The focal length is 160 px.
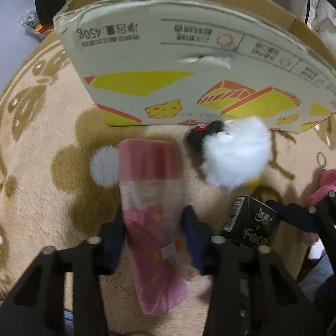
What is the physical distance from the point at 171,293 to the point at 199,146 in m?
0.12

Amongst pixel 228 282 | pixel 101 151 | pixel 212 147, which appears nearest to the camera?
pixel 228 282

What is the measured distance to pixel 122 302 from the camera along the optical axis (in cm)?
9.8

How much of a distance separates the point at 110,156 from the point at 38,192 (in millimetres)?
82

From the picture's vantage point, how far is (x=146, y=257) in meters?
0.09

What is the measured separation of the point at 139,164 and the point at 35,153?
117mm

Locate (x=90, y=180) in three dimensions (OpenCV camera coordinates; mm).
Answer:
(-65, 11, 123)

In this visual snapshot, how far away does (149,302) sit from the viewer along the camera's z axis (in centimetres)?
8.4

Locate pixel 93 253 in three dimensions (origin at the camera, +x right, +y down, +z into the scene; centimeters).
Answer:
(-3.7, 4.4, 6.6)

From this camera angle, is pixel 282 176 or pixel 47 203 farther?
pixel 282 176

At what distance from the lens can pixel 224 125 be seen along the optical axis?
0.10 metres

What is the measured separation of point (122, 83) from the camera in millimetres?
80

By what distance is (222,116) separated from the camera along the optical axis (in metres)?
0.12

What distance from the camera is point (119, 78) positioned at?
75mm

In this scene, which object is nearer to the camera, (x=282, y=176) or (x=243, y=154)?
(x=243, y=154)

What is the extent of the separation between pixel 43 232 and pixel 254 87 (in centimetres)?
20.5

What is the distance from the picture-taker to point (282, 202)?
138 mm
